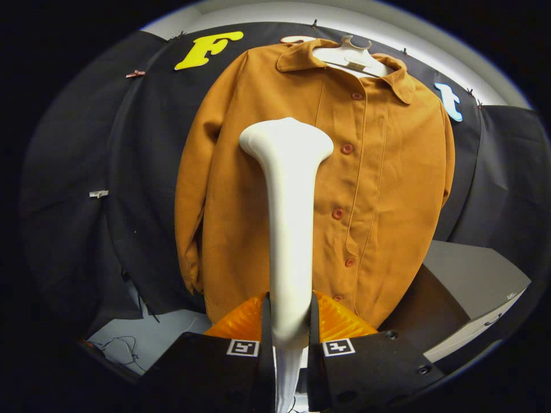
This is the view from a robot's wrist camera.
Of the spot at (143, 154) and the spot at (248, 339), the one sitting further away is the spot at (143, 154).
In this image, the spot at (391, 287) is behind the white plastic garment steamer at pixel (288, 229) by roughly 0.118m.
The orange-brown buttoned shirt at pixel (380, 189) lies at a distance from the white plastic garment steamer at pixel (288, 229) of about 0.173m.
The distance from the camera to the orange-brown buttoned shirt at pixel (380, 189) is 0.226m.
